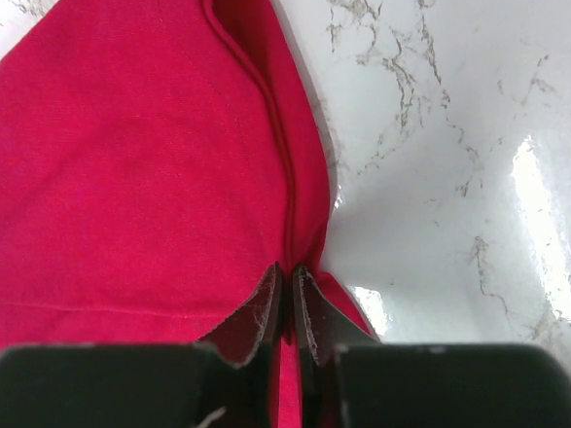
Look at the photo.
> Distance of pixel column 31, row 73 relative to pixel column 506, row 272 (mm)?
They're about 218 millimetres apart.
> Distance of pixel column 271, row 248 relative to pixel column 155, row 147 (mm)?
They're about 70 millimetres apart.
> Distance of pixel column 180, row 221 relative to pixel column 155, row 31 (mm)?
They're about 81 millimetres apart.
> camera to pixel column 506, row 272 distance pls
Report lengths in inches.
About 4.8 inches from the camera.
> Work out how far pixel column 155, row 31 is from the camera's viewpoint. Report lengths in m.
Maybe 0.149 metres.
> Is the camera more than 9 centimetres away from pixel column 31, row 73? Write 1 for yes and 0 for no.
1
